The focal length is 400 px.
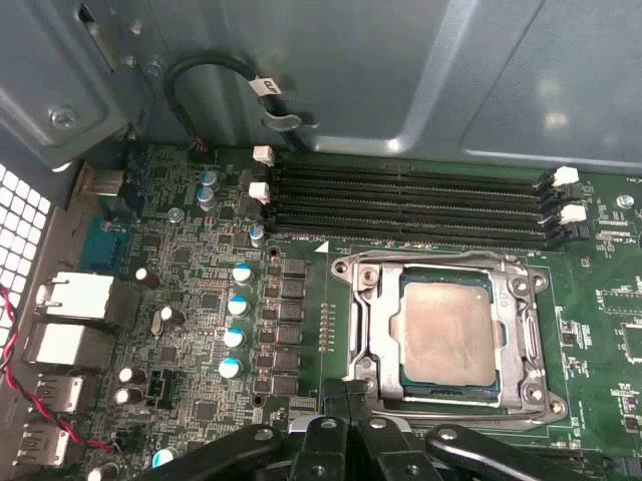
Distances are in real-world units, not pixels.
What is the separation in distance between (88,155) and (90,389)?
3.86 inches

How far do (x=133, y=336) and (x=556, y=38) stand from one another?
203 mm

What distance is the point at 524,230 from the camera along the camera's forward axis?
0.20 m

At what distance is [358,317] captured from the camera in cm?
17.6

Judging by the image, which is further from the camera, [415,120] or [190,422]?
[415,120]

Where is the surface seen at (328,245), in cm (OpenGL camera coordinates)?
(0.5, 0.0, -19.1)

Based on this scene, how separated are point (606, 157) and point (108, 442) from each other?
0.851ft

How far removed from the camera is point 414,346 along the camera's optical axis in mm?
168

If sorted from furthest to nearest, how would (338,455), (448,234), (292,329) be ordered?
(448,234)
(292,329)
(338,455)

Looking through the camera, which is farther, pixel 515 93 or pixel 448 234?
pixel 448 234

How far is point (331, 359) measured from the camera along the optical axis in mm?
173

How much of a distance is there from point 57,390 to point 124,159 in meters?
0.11

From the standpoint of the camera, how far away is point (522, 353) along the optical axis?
170 mm

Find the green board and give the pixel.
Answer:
(601,330)

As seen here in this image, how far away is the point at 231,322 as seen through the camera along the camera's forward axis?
0.579ft

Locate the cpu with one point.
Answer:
(449, 332)

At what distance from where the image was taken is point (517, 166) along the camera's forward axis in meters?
0.21

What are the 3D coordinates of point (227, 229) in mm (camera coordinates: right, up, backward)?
(-44, 7, -192)

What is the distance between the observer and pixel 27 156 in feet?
0.45
